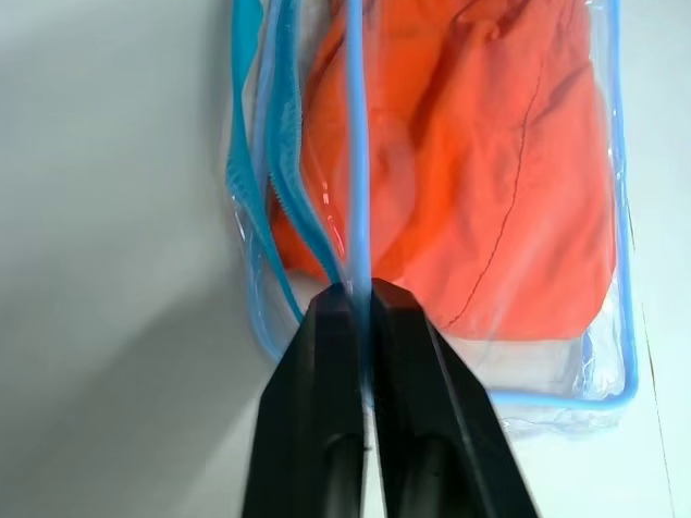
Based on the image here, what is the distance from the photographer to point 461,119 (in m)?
0.16

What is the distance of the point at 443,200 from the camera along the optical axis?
148 mm

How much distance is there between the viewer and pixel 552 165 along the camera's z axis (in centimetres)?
17.5

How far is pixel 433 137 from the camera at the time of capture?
151mm

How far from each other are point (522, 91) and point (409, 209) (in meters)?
0.08

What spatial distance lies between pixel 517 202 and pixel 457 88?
0.160 feet

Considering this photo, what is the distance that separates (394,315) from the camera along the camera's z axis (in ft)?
0.25

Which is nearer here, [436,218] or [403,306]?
[403,306]

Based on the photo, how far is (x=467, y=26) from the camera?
0.17 metres

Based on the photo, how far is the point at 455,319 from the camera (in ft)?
0.49

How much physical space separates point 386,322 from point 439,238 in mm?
77

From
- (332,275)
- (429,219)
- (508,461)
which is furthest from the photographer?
(429,219)

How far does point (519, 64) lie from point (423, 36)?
4.5cm

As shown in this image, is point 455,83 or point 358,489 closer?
point 358,489

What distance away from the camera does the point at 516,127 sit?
170mm

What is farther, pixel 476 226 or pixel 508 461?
pixel 476 226

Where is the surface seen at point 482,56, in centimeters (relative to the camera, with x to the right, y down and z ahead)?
(5.5, -8.1, 17.1)

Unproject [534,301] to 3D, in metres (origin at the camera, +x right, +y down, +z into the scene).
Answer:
(0.073, 0.017, 0.165)

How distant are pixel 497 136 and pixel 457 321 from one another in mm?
73

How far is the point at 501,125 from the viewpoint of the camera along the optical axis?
0.17 meters

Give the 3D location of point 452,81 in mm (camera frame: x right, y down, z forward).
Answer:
(40, -67, 162)

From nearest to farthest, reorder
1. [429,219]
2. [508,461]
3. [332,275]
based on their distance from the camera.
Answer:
[508,461] → [332,275] → [429,219]
